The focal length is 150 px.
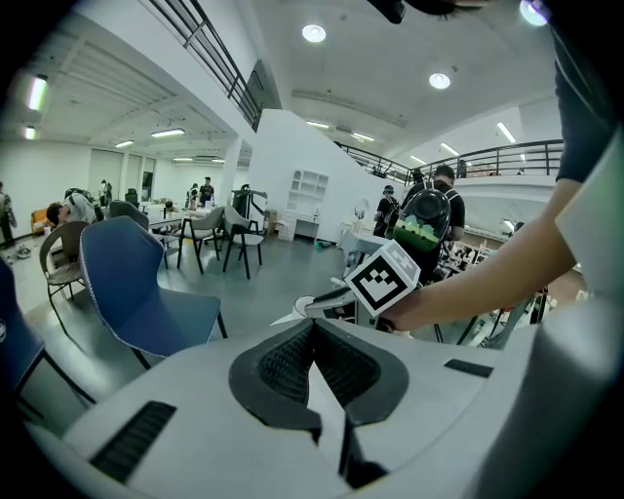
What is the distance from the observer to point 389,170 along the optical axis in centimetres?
671.9

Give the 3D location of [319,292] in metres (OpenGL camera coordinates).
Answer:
(0.065, -0.662, -2.096)

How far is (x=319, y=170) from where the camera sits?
14.988 ft

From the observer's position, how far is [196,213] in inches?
119.49

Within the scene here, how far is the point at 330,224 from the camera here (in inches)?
199.09

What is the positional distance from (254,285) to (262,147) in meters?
4.762

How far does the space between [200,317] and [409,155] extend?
12.280 m

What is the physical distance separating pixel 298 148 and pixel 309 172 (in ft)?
3.019

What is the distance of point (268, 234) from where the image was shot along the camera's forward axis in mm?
4469

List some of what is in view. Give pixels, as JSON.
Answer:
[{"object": "marker cube", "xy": [385, 275]}]

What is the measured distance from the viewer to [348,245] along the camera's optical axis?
7.428 feet

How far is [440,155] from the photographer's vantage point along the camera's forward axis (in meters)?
6.728

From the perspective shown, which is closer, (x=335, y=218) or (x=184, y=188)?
(x=335, y=218)

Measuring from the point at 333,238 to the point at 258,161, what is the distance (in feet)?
12.351

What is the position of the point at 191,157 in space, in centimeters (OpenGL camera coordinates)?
(-622.9, 458.0, -545.7)

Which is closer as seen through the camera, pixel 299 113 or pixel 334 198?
pixel 334 198

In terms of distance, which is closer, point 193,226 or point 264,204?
point 193,226

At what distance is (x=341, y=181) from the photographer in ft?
15.587
